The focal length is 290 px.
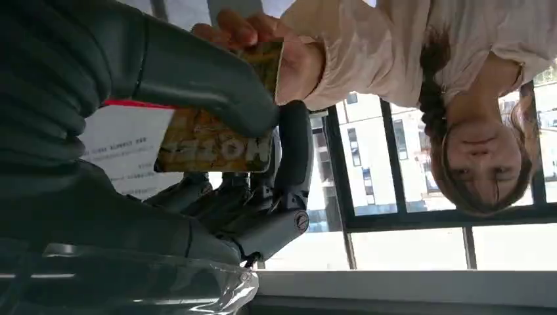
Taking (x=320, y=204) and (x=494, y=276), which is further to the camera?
(x=320, y=204)

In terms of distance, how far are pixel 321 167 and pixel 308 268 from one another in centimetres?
138.0

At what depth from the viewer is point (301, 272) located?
3.349m

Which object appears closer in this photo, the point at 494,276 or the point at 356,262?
the point at 494,276

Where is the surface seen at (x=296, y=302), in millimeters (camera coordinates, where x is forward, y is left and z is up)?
(3355, -209, -1697)

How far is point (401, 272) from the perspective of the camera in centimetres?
291.7

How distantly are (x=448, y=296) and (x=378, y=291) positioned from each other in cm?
65.8

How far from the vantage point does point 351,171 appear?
339.6cm

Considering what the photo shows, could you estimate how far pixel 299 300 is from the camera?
11.025ft

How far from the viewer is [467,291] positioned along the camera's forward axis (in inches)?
105.42

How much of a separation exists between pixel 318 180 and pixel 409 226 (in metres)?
1.164

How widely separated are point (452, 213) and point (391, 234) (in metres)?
0.707

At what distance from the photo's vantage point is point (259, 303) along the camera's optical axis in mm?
3526

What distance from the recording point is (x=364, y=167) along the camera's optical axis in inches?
131.42

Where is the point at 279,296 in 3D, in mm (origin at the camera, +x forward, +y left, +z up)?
(3499, -7, -1704)

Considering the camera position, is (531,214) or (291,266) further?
(291,266)

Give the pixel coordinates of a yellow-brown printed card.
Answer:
(217, 147)

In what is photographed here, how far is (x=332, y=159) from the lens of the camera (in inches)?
133.04
